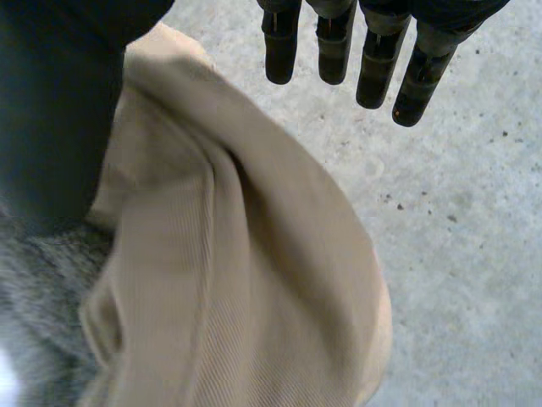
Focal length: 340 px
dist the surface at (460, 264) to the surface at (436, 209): 8.5cm
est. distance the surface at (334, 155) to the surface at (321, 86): 12.2cm
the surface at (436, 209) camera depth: 49.4cm
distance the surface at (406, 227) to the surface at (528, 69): 29.0cm
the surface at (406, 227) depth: 50.3cm
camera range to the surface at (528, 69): 48.3cm
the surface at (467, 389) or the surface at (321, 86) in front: The surface at (467, 389)
